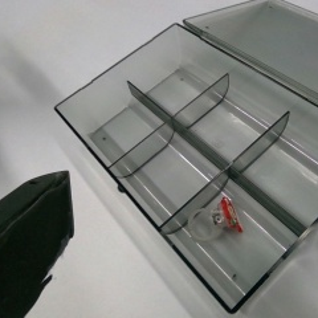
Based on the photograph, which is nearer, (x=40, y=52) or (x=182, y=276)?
(x=182, y=276)

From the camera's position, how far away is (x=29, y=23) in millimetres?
387

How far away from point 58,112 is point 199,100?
0.342 ft

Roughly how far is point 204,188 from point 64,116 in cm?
12.3

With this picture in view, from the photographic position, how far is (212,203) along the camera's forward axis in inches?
7.78

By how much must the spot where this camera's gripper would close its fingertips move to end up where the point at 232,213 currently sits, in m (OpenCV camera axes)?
(0.029, 0.028, 0.067)

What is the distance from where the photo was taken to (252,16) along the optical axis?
0.290 meters

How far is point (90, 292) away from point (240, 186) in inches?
4.74

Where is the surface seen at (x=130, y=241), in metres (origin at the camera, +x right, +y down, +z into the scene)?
(-0.019, 0.057, 0.200)

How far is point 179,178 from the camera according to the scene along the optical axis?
21.4 cm

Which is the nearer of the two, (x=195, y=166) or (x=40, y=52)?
(x=195, y=166)

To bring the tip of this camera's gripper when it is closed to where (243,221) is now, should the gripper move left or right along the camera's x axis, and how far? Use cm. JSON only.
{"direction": "right", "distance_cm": 3.9}

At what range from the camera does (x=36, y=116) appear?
0.290 meters

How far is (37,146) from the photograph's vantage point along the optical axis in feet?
0.881

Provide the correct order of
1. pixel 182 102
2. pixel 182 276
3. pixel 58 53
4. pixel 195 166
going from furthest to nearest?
pixel 58 53 → pixel 182 102 → pixel 195 166 → pixel 182 276

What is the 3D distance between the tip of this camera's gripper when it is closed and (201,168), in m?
0.103

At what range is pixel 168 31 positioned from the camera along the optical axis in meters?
0.238

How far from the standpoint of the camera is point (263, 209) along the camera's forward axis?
0.610ft

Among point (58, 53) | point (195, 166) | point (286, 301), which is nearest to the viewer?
point (286, 301)

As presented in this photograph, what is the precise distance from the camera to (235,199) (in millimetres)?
194

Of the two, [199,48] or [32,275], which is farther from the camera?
[199,48]

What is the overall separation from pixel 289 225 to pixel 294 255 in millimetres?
18

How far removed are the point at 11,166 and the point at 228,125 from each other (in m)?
0.192

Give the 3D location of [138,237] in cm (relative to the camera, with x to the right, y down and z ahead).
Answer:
(-1.4, 5.4, 20.0)

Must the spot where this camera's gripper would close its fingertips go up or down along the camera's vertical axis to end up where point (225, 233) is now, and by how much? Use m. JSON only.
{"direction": "down", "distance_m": 0.042}

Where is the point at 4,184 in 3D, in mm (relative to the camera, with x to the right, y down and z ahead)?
(-131, 22, 255)

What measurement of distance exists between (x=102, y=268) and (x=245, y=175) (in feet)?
0.385
